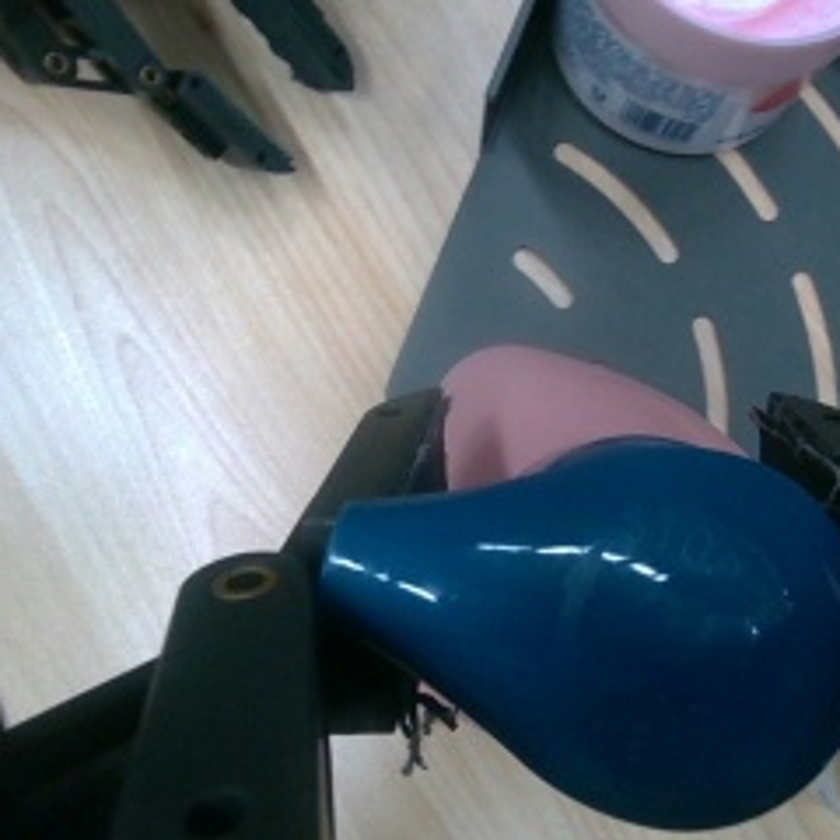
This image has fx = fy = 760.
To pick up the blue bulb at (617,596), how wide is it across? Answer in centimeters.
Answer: 4 cm
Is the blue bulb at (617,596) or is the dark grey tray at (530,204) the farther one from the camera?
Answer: the dark grey tray
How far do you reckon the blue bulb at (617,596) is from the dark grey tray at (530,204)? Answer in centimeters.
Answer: 21 cm
